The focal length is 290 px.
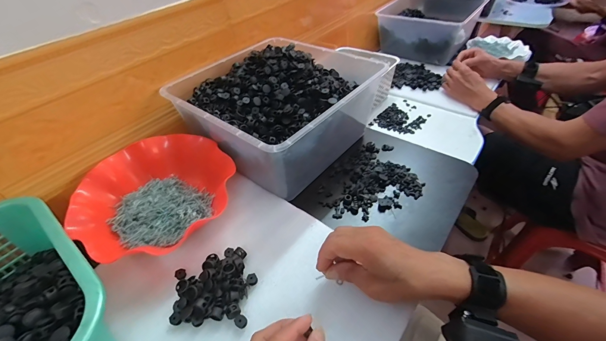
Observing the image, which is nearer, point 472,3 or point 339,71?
point 339,71

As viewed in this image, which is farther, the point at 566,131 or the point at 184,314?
the point at 566,131

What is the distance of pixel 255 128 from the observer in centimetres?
47.4

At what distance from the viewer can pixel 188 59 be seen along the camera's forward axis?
53.7 cm

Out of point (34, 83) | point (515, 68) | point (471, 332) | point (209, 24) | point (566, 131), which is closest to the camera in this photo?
point (471, 332)

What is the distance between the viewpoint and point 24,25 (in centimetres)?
88.8

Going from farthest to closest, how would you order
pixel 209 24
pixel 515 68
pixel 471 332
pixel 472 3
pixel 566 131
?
pixel 472 3, pixel 515 68, pixel 566 131, pixel 209 24, pixel 471 332

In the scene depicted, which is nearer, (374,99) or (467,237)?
(374,99)

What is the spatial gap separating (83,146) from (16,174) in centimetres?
8.7

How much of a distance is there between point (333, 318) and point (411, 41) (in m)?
1.002

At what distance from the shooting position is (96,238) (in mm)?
393

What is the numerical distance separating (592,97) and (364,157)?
2.861 ft

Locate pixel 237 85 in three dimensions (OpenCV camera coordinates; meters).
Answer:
(-0.121, -0.157, 0.529)

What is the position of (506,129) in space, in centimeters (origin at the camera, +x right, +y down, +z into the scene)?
(53.0, -10.7, 74.3)

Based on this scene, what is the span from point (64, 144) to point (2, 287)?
0.666 feet

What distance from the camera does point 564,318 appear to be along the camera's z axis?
292 millimetres

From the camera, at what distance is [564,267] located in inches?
46.20

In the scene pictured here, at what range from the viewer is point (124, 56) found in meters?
0.449

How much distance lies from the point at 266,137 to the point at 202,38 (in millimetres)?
245

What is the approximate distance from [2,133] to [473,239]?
1.510m

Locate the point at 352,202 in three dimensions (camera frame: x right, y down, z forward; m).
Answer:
(0.080, 0.051, 0.459)

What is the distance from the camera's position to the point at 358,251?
0.294 metres

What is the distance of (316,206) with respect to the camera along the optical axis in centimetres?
46.5
